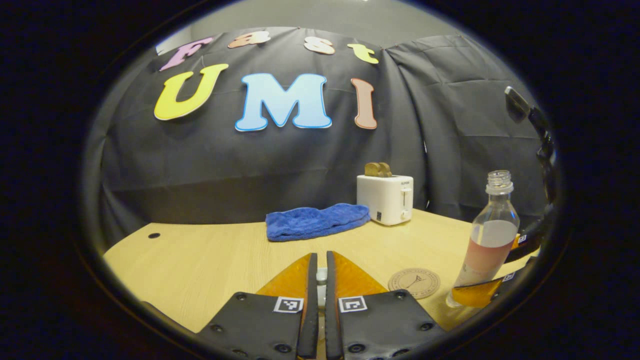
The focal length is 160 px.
<question>Compare the depth of the folded blue towel seen at (316,221) and the round coaster seen at (414,283). Which is farther? Answer in a sentence.</question>
<answer>In terms of distance to the camera, between the folded blue towel seen at (316,221) and the round coaster seen at (414,283) the larger belongs to the folded blue towel.</answer>
<question>Tell me the distance between the wooden table seen at (200,259) and the folded blue towel seen at (316,221). Answer in a sentence.</question>
<answer>The wooden table seen at (200,259) and the folded blue towel seen at (316,221) are 15.4 in apart.</answer>
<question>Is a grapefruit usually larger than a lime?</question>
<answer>Yes, a grapefruit is usually much larger than a lime.</answer>
<question>Tell me how far into the scene the point at (404,288) sits, measured from the camera. Answer in a sentence.</question>
<answer>The distance from the camera to the point at (404,288) is 7.4 in.</answer>
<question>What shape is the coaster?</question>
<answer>The coaster is round.</answer>
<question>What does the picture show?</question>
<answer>A fisheye view shows a gripper over a light wooden table with a blue towel, a white toaster holding bread, a coaster and a clear bottle, in front of a black curtain with colourful letters.</answer>
<question>Next, the distance between the white toaster seen at (386,199) and the round coaster seen at (414,283). Answer in a sentence.</question>
<answer>The distance of the white toaster seen at (386,199) from the round coaster seen at (414,283) is about 13.9 in.</answer>
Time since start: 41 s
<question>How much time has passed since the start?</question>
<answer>41 seconds have passed since the start.</answer>
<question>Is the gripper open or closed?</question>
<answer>The gripper looks closed or nearly closed.</answer>
